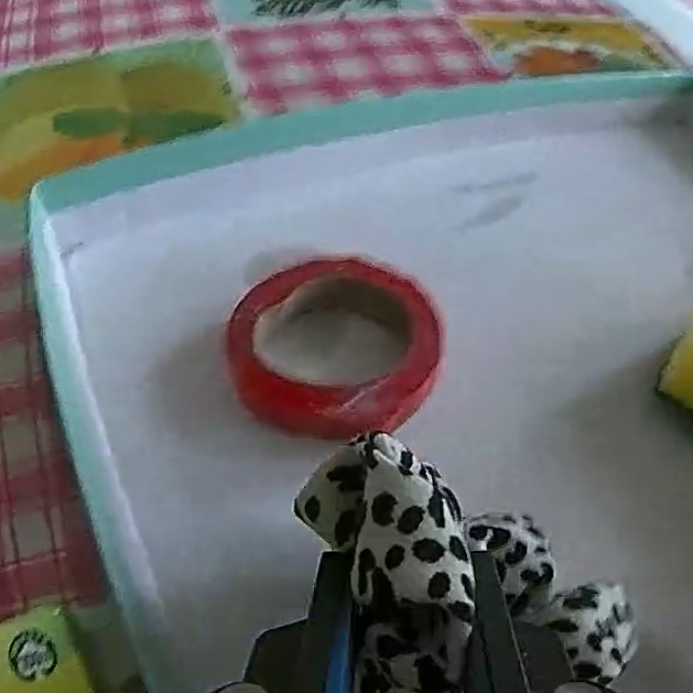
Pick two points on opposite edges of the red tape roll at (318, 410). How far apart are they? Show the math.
True size ≈ 5.7 cm
Edge pixels: (231, 371), (440, 325)
Size in the image = √((440 - 231)² + (371 - 325)²) = 214 px
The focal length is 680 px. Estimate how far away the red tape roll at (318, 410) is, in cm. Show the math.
Distance = focal length × true size / size in the image = 680 × 5.7 / 214 = 18.1 cm
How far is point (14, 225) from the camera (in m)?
0.202
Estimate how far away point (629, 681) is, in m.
0.157
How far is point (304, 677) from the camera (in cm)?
8.1
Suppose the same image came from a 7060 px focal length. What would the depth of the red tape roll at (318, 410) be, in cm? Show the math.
Distance = focal length × true size / size in the image = 7060 × 5.7 / 214 = 188.0 cm
